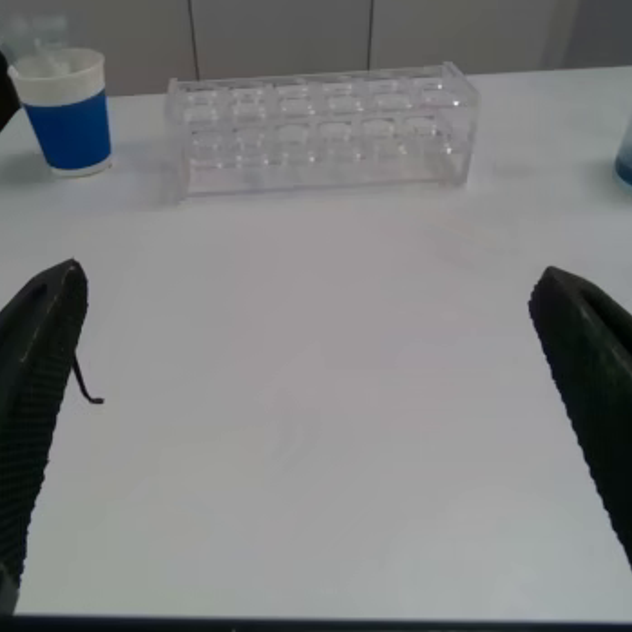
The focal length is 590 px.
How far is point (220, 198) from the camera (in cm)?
47.6
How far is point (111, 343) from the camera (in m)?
0.356
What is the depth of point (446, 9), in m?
1.171
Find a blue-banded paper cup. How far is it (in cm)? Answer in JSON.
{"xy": [66, 98], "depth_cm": 47.0}
